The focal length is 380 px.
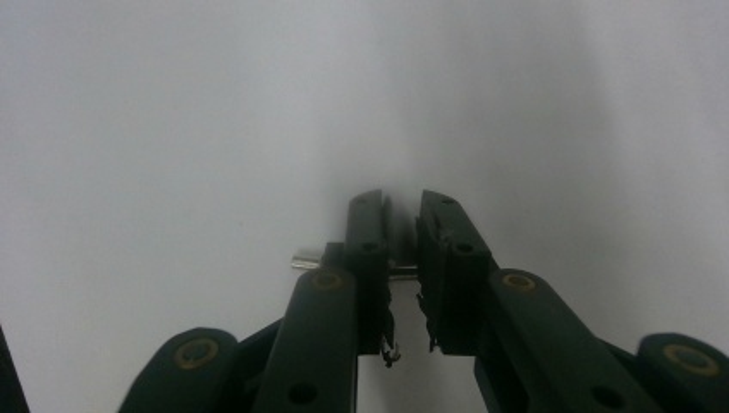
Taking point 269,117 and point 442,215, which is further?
point 269,117

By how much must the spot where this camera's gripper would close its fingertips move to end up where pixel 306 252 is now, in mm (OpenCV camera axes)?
(-26, 7, 1)

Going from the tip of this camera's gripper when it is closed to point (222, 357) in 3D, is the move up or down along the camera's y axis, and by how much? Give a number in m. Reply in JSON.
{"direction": "down", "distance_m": 0.017}

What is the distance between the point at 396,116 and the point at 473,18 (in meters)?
0.04

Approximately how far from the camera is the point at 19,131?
0.11 m

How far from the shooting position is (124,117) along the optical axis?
0.11 meters

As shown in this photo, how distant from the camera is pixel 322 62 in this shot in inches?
4.36

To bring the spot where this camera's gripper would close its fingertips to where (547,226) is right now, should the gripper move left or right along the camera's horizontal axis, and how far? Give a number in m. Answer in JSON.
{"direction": "right", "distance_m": 0.047}

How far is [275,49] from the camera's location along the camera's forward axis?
11.1cm

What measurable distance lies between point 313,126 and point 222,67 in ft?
0.11

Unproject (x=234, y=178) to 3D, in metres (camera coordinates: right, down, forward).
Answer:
(-0.039, -0.008, 0.113)

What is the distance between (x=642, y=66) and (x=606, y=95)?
0.01 m

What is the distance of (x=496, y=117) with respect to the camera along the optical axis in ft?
0.36

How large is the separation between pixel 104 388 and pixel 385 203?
0.350 feet

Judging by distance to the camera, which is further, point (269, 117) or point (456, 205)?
point (269, 117)

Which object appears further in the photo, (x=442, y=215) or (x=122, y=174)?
(x=122, y=174)

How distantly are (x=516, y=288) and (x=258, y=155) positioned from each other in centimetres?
8.0

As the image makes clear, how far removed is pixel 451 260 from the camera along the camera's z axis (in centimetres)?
7.3

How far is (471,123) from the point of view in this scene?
0.364 ft

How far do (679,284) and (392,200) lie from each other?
9.1 centimetres

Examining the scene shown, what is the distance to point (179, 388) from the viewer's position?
5.2 centimetres

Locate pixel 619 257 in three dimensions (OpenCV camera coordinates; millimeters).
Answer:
(78, 16, 112)

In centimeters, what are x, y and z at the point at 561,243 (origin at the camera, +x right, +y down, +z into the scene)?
(6.0, 1.1, 11.2)

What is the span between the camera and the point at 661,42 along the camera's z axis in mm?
109

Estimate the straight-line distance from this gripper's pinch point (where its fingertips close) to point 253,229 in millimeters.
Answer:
42
